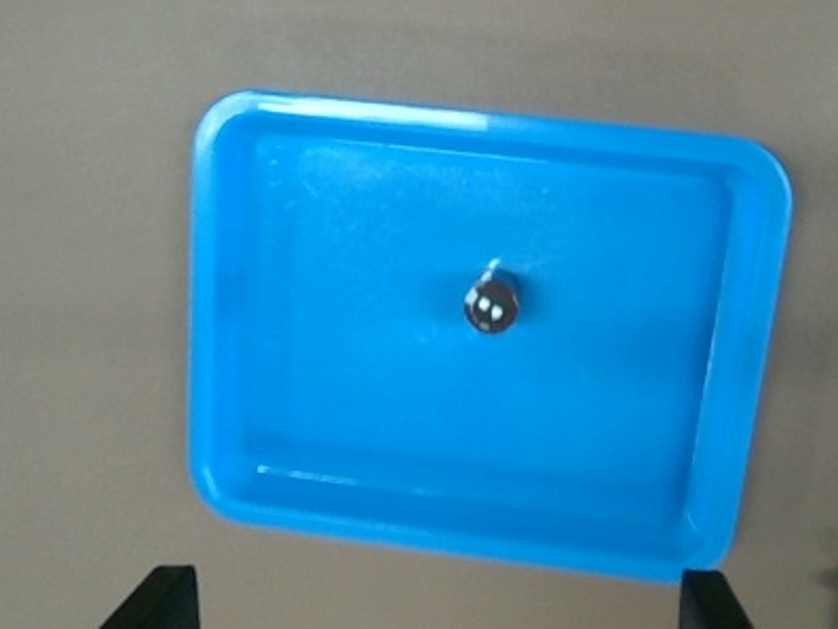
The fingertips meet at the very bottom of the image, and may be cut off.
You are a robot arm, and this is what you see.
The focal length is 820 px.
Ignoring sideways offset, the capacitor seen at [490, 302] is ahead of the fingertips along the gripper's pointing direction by 29 centimetres.
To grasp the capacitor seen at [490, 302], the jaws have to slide right.
